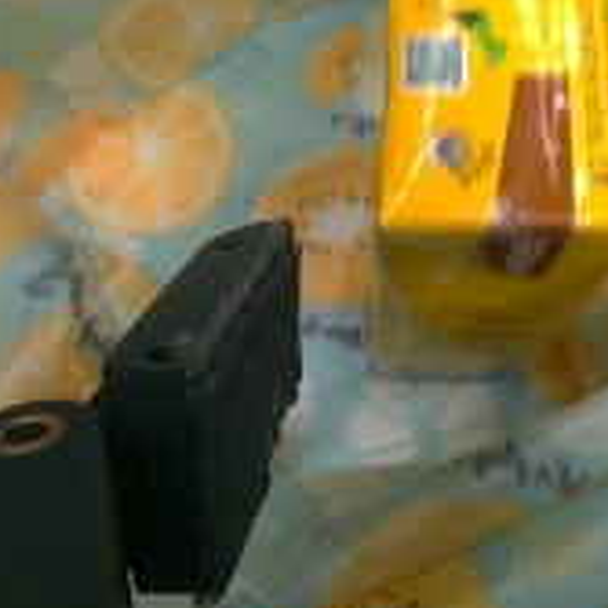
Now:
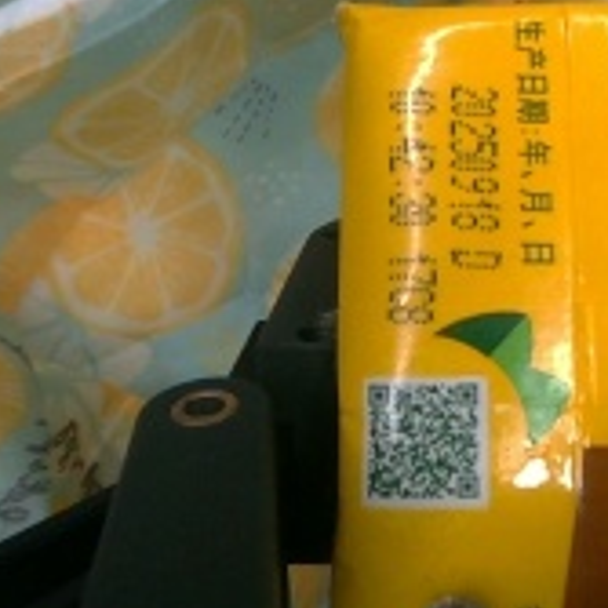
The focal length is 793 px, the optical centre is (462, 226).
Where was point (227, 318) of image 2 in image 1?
[215, 225]
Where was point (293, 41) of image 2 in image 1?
[291, 9]
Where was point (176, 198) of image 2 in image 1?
[181, 126]
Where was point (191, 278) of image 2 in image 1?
[187, 190]
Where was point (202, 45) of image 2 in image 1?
out of view
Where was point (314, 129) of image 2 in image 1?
[303, 81]
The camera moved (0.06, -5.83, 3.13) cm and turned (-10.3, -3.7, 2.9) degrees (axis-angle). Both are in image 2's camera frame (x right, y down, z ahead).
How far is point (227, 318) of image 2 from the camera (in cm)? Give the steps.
Same point in image 1: (215, 225)
Lens distortion: small
Corrected for the turn = (215, 225) rotated by (10.3, 3.7, -2.9) degrees = (264, 93)
Shift in y = 93 - 318 = -225 px
Pixels from centre = 93 - 226 = -133 px
Depth = (focal length · move down - pixels from centre · move ahead) / shift = (793 · (-5.83) - (-133) · 3.13) / (-225) = (-4623.19 - (-416.29)) / (-225) = -4206.9 / (-225) = 18.7 cm
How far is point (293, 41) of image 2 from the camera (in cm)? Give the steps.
Same point in image 1: (291, 9)
Lens distortion: small
Corrected for the turn = (291, 9) rotated by (10.3, 3.7, -2.9) degrees = (319, -142)
Shift in y = -142 - 41 = -183 px
Pixels from centre = -142 - 226 = -368 px
Depth = (focal length · move down - pixels from centre · move ahead) / shift = (793 · (-5.83) - (-368) · 3.13) / (-183) = (-4623.19 - (-1151.84)) / (-183) = -3471.35 / (-183) = 19.0 cm
